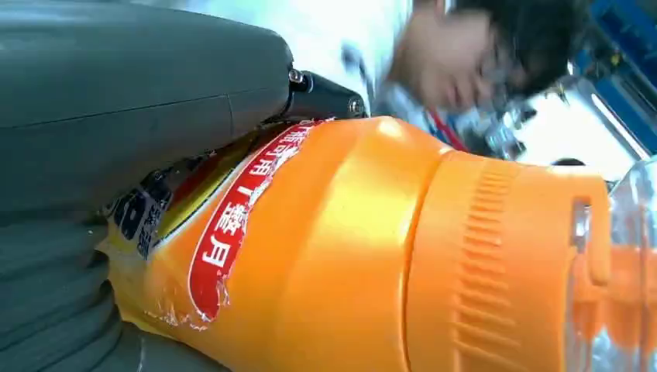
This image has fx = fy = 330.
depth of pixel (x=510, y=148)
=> 3.96 m
